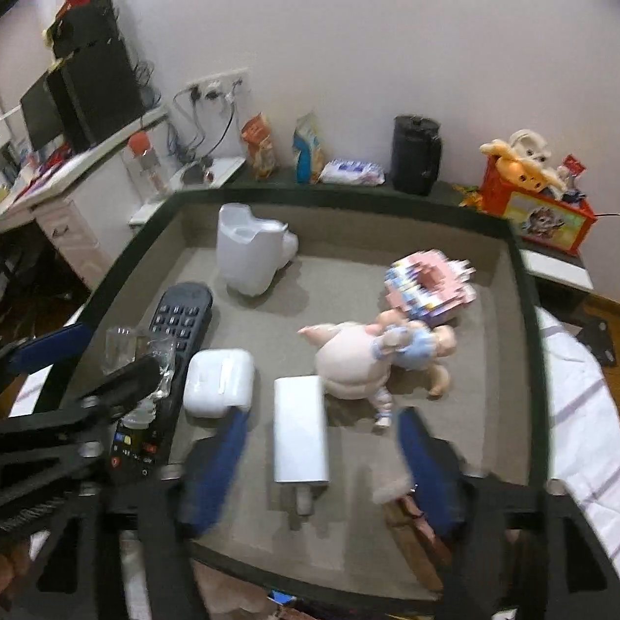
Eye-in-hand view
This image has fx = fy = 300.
| the white charger block at (x=299, y=432) grip opening | 2 cm |
| more remote of the white earbud case at (x=218, y=383) and the white charger block at (x=299, y=432) | the white earbud case |
| farther of the pink block toy at (x=429, y=284) and the pink pig doll at (x=355, y=358) | the pink block toy |
